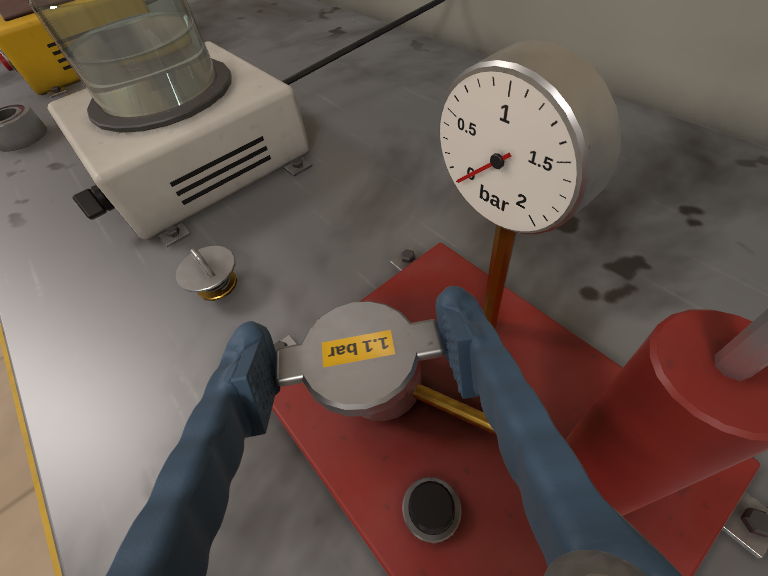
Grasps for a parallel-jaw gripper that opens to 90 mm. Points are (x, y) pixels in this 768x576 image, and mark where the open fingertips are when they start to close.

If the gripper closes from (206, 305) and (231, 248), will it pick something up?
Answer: Yes

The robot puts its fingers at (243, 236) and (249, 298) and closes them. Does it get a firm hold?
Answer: No

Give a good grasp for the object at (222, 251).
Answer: [[171, 297], [246, 254]]

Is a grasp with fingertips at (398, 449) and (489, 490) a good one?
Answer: No

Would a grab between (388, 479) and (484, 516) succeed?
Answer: Yes

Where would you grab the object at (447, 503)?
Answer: [[392, 509], [473, 510]]

